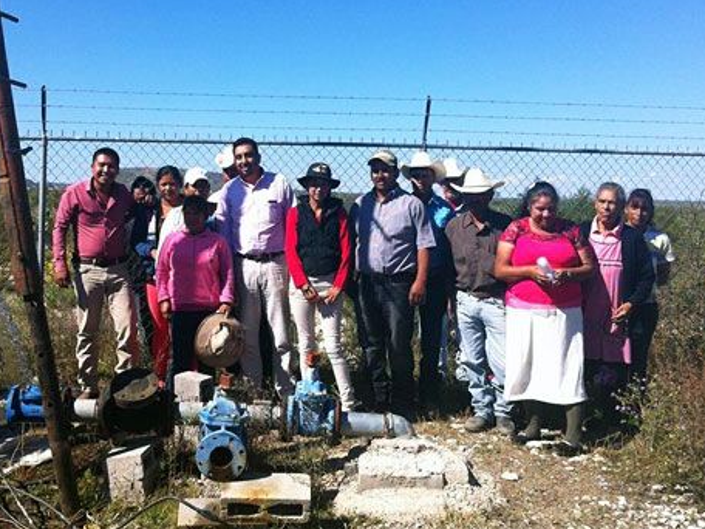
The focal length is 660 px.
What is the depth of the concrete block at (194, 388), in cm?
459.8
